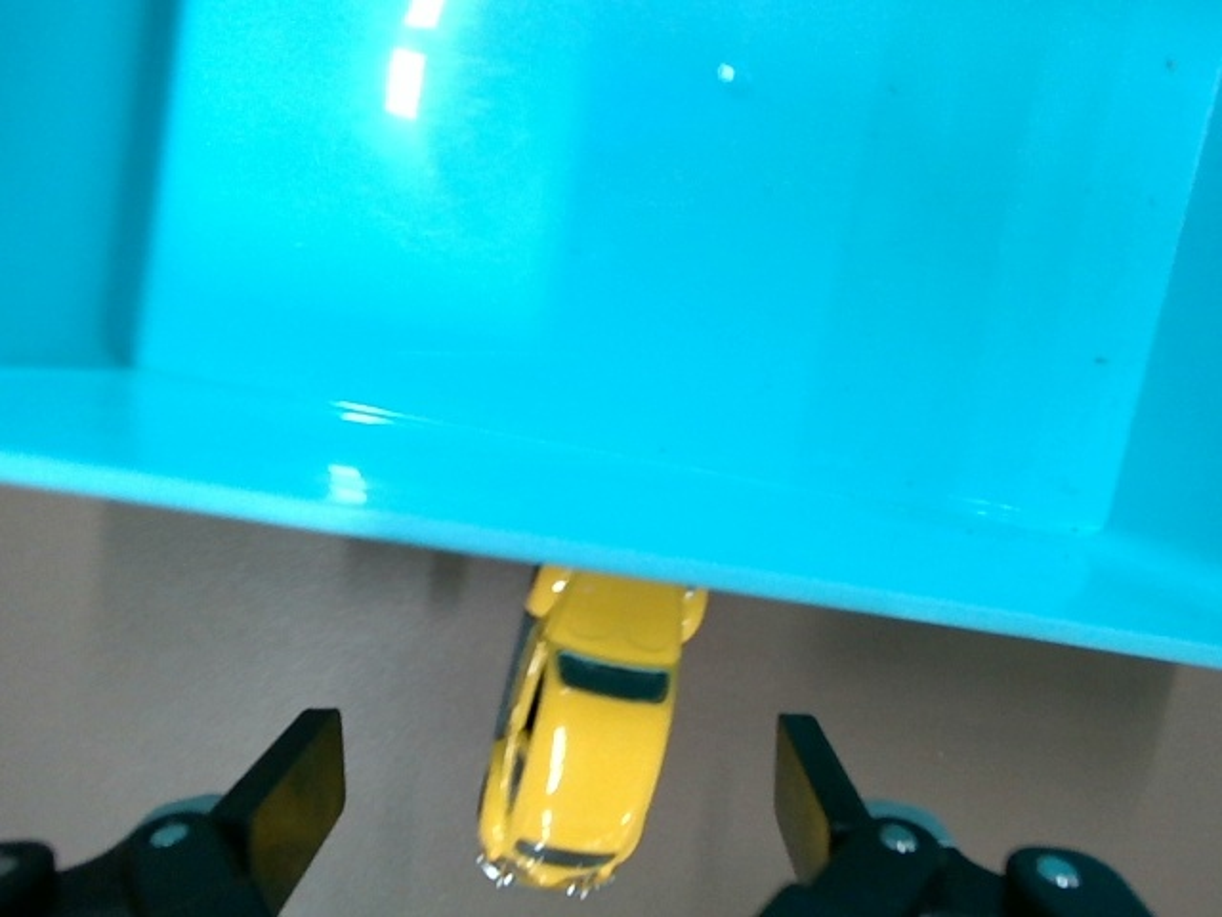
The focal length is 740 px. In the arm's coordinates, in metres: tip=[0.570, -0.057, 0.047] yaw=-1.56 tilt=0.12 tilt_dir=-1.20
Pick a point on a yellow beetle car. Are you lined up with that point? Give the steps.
Yellow beetle car: at (587, 705)
Where the gripper would land: (562, 691)
Offset right in the picture ≈ 0.006 m
Offset up in the picture ≈ -0.004 m
Picture right, in the arm's axes = (cos(yaw), sin(yaw)) = (cos(-1.56), sin(-1.56)) = (0.011, -1.000)
Picture up, in the arm's axes = (-sin(yaw), cos(yaw)) = (1.000, 0.011)
Move = offset right · picture right + offset up · picture up = 0.006 · (0.011, -1.000) + (-0.004) · (1.000, 0.011) = (-0.004, -0.006) m
Goal = tip + move = (0.570, -0.057) + (-0.004, -0.006) = (0.566, -0.063) m
Length of the move = √((-0.004)² + (-0.006)²) = 0.007 m
Lined up (within 0.02 m)? 0.007 < 0.02, so yes
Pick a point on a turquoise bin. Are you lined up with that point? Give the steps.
Turquoise bin: at (821, 304)
Where the gripper would land: (562, 691)
Offset right in the picture ≈ 0.079 m
Offset up in the picture ≈ 0.101 m
Picture right, in the arm's axes = (cos(yaw), sin(yaw)) = (cos(-1.56), sin(-1.56)) = (0.011, -1.000)
Picture up, in the arm's axes = (-sin(yaw), cos(yaw)) = (1.000, 0.011)
Move = offset right · picture right + offset up · picture up = 0.079 · (0.011, -1.000) + 0.101 · (1.000, 0.011) = (0.102, -0.078) m
Goal = tip + move = (0.570, -0.057) + (0.102, -0.078) = (0.672, -0.135) m
Length of the move = √(0.102² + (-0.078)²) = 0.128 m
Lined up (within 0.02 m)? 0.128 ≥ 0.02, so no
